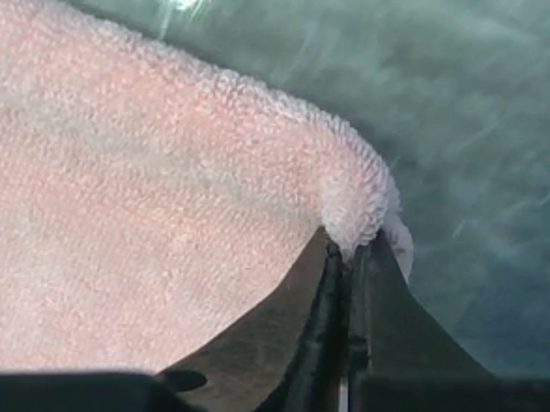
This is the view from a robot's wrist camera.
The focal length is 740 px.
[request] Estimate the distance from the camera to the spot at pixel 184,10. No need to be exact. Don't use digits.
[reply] One hundred eighty-three millimetres
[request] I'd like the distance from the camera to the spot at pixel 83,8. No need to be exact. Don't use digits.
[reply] One hundred eighty-three millimetres
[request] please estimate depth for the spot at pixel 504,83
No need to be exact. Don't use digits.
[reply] One hundred eighty-three millimetres
